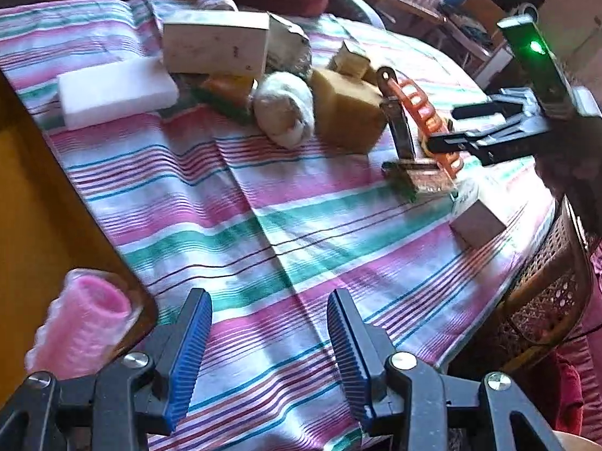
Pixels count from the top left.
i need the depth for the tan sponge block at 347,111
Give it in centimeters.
30.5 cm
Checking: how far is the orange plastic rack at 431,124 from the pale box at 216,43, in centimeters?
22.0 cm
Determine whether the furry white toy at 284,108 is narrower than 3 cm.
no
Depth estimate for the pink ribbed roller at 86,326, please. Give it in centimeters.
10.9 cm
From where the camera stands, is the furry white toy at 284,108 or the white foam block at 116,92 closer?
the white foam block
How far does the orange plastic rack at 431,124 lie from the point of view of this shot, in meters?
0.297 m
